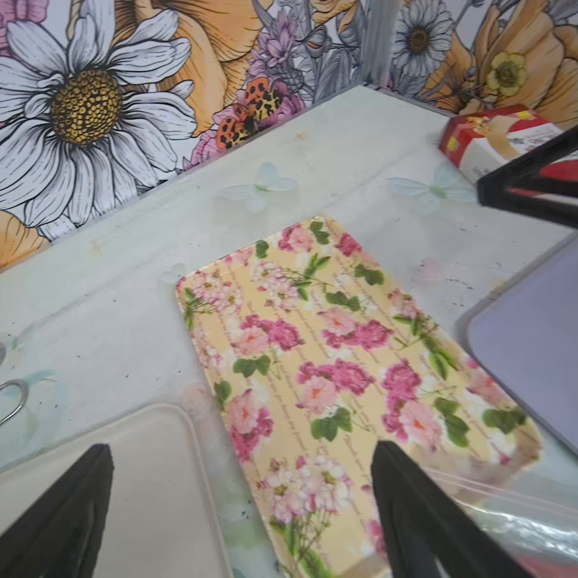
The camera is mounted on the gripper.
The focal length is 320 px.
**The beige tray at column 156, row 482 would end up on which side, left or right, if the picture were turned through 360°?**
left

**If the hand sits mid-frame, which side of it, right or left, has more room to spare because of the beige tray at column 156, row 482?**
right

